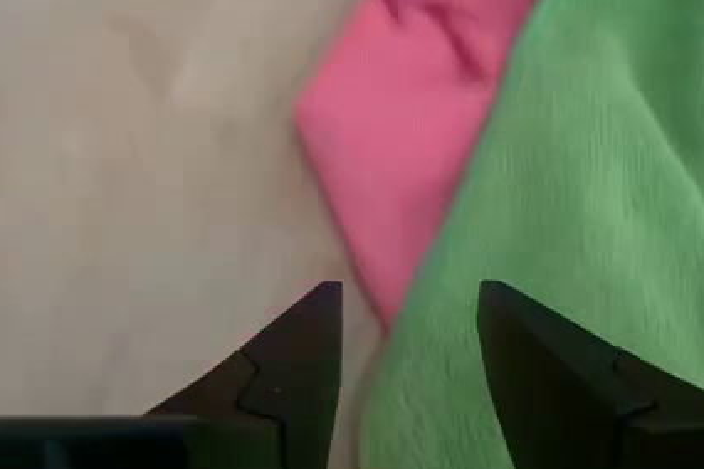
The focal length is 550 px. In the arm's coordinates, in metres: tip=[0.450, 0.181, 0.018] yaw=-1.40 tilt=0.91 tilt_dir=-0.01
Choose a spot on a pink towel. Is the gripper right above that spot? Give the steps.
Pink towel: pixel (395, 103)
Going straight down, the gripper lands at: (386, 339)
Offset right in the picture ≈ 0.001 m
Offset up in the picture ≈ 0.067 m
Picture right, in the arm's axes = (cos(yaw), sin(yaw)) = (cos(-1.40), sin(-1.40)) = (0.170, -0.985)
Picture up, in the arm's axes = (-sin(yaw), cos(yaw)) = (0.985, 0.170)
Move = offset right × picture right + offset up × picture up = 0.001 × (0.170, -0.985) + 0.067 × (0.985, 0.170) = (0.066, 0.010) m
Goal = tip + move = (0.450, 0.181) + (0.066, 0.010) = (0.516, 0.191) m
Length of the move = √(0.066² + 0.010²) = 0.067 m
Lined up (within 0.02 m)? 0.067 ≥ 0.02, so no
